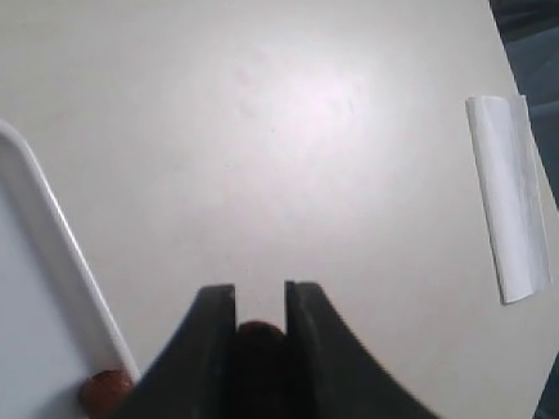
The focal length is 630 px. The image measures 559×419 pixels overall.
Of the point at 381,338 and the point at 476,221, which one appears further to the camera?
the point at 476,221

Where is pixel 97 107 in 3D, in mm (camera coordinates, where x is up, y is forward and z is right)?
(58, 350, -103)

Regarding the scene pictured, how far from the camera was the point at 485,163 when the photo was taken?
0.741 meters

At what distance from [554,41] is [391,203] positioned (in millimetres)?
1922

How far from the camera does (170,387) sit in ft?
0.272

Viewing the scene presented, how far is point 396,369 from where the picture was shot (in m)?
0.545

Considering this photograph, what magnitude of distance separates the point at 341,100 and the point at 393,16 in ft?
0.510

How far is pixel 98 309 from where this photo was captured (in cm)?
32.6

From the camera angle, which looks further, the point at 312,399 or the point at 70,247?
the point at 70,247

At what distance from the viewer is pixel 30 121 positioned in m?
0.318

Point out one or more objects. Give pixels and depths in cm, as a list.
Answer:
- reddish-brown date [260, 341]: 11.5 cm
- white paper strip [510, 198]: 77.2 cm

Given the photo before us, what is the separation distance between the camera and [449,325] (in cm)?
62.7

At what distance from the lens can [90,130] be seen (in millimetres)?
345

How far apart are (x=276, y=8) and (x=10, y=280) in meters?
0.300

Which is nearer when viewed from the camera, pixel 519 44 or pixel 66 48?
pixel 66 48

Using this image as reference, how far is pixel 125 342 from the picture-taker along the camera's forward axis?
33.6 centimetres

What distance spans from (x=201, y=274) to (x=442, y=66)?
1.444ft

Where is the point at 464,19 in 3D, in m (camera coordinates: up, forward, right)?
(0.234, 0.780, 0.228)
